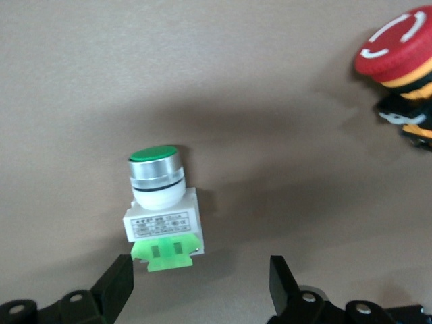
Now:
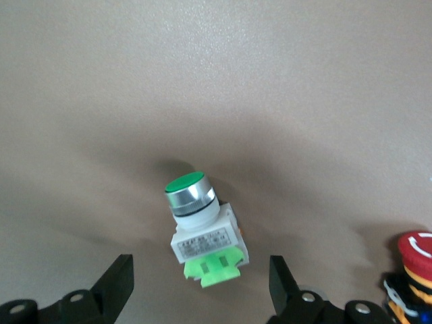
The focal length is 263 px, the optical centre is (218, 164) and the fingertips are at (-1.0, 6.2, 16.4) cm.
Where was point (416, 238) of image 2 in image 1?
[368, 47]
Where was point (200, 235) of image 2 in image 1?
[158, 216]
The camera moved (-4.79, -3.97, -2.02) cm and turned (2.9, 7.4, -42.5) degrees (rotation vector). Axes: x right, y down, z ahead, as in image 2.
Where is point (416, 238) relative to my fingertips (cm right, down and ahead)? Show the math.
Same point in image 1: (368, 47)
Lens distortion: small
With the camera's turn undone = (368, 47) rotated by (-2.9, -7.4, 42.5) degrees = (358, 178)
Disparity in y = 178 - 238 = -60 px
Pixels from centre = 178 - 164 = 14 px
Depth = (focal length * move down - pixels from centre * move ahead) / disparity = (263 * (-3.97) - 14 * (-2.02)) / (-60) = (-1044.11 - (-28.28)) / (-60) = -1015.83 / (-60) = 16.9 cm
Right of the camera ≈ 12.9 cm
Down from the camera ≈ 4.8 cm
Offset = (right, down, depth) - fingertips = (12.9, 4.8, 16.9) - (-1.0, 6.2, 16.4) = (13.9, -1.4, 0.5) cm
Would the fingertips close on that exact spot? no
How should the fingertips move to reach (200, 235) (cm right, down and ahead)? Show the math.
Same point in image 1: (158, 216)
Lens distortion: small
With the camera's turn undone = (158, 216) rotated by (-2.9, -7.4, 42.5) degrees = (98, 162)
Disparity in x = 98 - 200 = -102 px
Pixels from centre = 98 - 218 = -120 px
Depth = (focal length * move right - pixels from centre * move ahead) / disparity = (263 * (-4.79) - (-120) * (-2.02)) / (-102) = (-1259.77 - 242.4) / (-102) = -1502.17 / (-102) = 14.7 cm
Right of the camera = (x - centre x) * depth / focal length = (200 - 218) * 14.7 / 263 = -1.0 cm
Down from the camera = (y - centre y) * depth / focal length = (235 - 164) * 14.7 / 263 = 4.0 cm
Offset = (right, down, depth) - fingertips = (-1.0, 4.0, 14.7) - (-1.0, 6.2, 16.4) = (0.0, -2.2, -1.7) cm
Would the fingertips close on that exact spot? no
